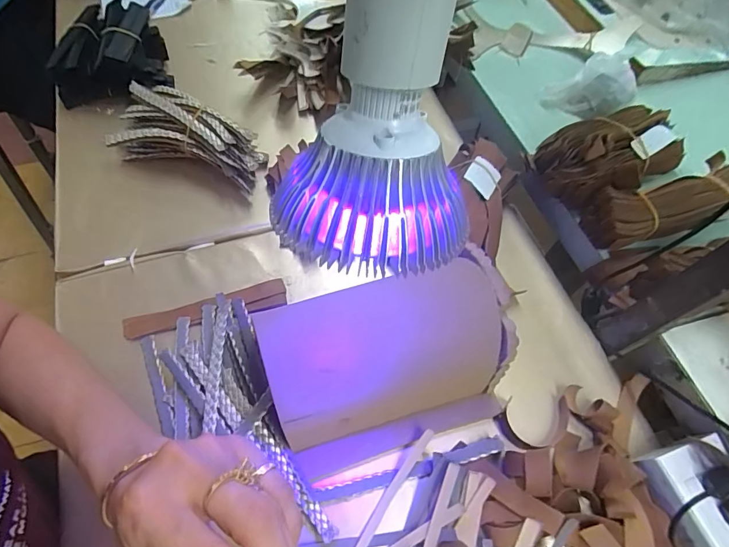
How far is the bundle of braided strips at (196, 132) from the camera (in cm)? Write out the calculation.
Opposite edges: (120, 116), (268, 160)
Physical span ≈ 19.5 cm
Span in the image = √((268 − 120)² + (160 − 116)²) = 154 px
Focal length ≈ 420 px
Depth = focal length × physical span ÷ span in the image = 420 × 19.5 ÷ 154 = 53.2 cm
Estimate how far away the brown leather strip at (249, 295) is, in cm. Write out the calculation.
Opposite edges: (123, 333), (286, 290)
Physical span ≈ 17.7 cm
Span in the image = √((286 − 123)² + (333 − 290)²) = 169 px
Depth = focal length × physical span ÷ span in the image = 420 × 17.7 ÷ 169 = 44.0 cm
